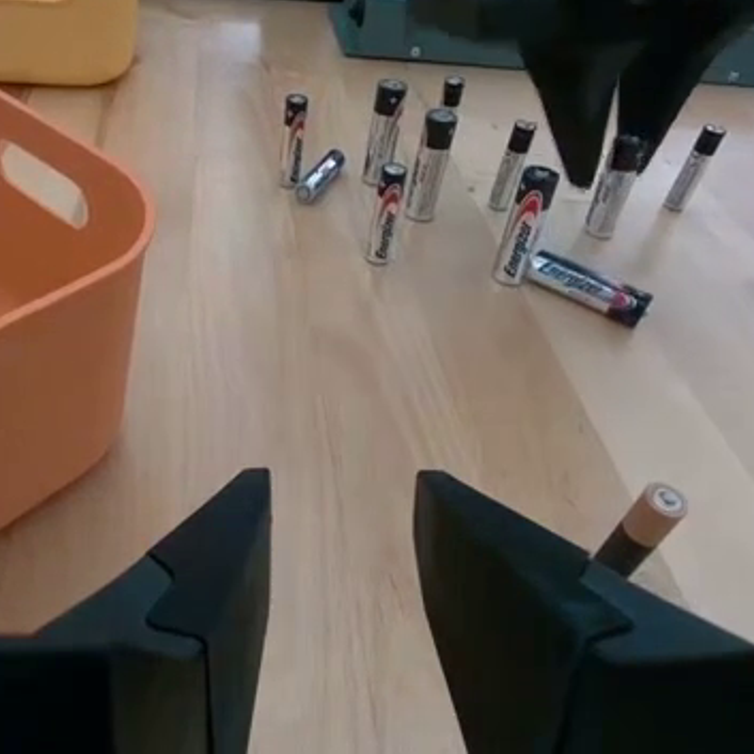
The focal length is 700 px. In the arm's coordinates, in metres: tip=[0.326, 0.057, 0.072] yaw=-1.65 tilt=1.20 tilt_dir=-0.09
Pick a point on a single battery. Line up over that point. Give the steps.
Single battery: at (646, 517)
Where the gripper would land: (316, 711)
Gap right in the picture ~ 0.079 m
Gap up in the picture ~ 0.033 m
Picture right, in the arm's axes = (cos(yaw), sin(yaw)) = (cos(-1.65), sin(-1.65)) = (-0.079, -0.997)
Picture up, in the arm's axes = (-sin(yaw), cos(yaw)) = (0.997, -0.079)
Move = gap right * picture right + gap up * picture up = 0.079 * (-0.079, -0.997) + 0.033 * (0.997, -0.079) = (0.027, -0.081) m
Goal = tip + move = (0.326, 0.057) + (0.027, -0.081) = (0.353, -0.024) m
Length of the move = sqrt(0.027**2 + (-0.081)**2) = 0.085 m
Lined up already (within 0.02 m)? 0.085 >= 0.02, so no
